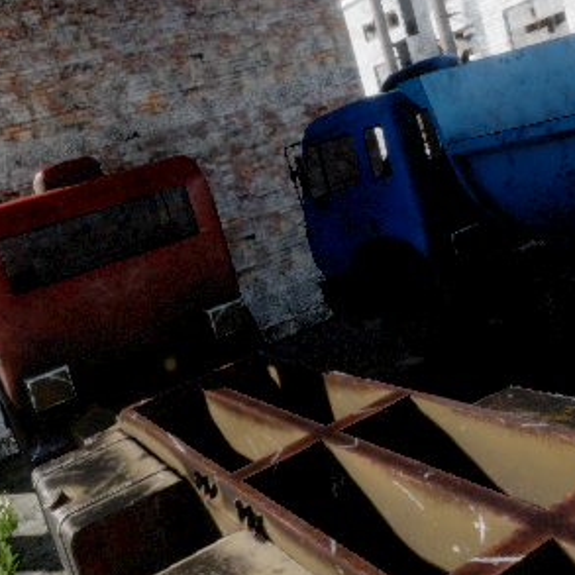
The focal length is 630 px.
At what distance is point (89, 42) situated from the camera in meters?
10.1

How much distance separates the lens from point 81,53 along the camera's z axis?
1005 cm

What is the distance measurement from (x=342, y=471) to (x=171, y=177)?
4.19 metres

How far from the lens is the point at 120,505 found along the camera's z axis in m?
4.09

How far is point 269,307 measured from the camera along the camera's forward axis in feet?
40.1

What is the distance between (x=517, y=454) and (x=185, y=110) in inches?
354

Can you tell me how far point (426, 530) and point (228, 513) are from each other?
1.13 metres

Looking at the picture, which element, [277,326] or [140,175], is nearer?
[140,175]

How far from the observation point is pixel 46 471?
15.9 feet

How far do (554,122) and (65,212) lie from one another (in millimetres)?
4704

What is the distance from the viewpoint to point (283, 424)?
170 inches

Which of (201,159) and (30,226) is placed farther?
(201,159)

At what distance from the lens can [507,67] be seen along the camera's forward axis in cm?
774

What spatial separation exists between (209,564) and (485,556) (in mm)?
1387

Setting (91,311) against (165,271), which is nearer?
(91,311)

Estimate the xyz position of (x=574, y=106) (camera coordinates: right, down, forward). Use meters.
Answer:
(3.25, -2.17, 8.17)

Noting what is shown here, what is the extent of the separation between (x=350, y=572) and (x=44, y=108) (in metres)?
9.15

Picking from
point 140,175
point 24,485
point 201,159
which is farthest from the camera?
point 201,159

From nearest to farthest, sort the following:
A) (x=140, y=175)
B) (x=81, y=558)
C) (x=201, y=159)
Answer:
(x=81, y=558)
(x=140, y=175)
(x=201, y=159)

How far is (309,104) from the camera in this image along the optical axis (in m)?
12.6

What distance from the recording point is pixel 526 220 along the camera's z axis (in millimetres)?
7261

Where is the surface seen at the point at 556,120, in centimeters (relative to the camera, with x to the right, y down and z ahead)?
(229, -151, 612)

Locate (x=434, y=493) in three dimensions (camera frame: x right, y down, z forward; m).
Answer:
(0.65, 0.96, 3.25)
